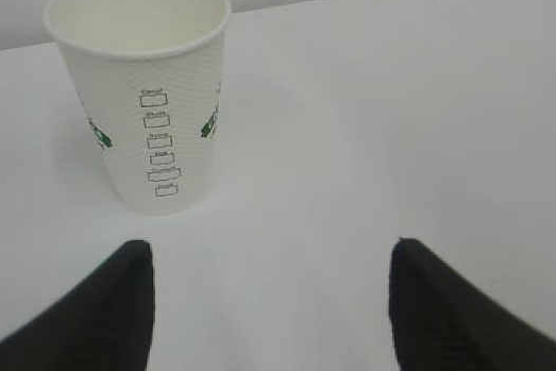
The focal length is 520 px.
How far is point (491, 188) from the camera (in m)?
0.330
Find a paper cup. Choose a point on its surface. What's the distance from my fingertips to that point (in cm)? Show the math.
Where the fingertips would meet: pixel (272, 278), depth ≈ 12.0 cm
Paper cup: pixel (138, 35), depth ≈ 30.2 cm
Ahead = object depth - fingertip depth = 30.2 - 12.0 = 18.2 cm
Right of the fingertips ≈ -7.4 cm
Down from the fingertips ≈ -9.2 cm
Straight-line distance = √(ahead² + right² + down²) = √(18.2² + (-7.4)² + (-9.2)²) = 21.7 cm
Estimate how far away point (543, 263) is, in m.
0.286
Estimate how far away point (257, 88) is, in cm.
41.1
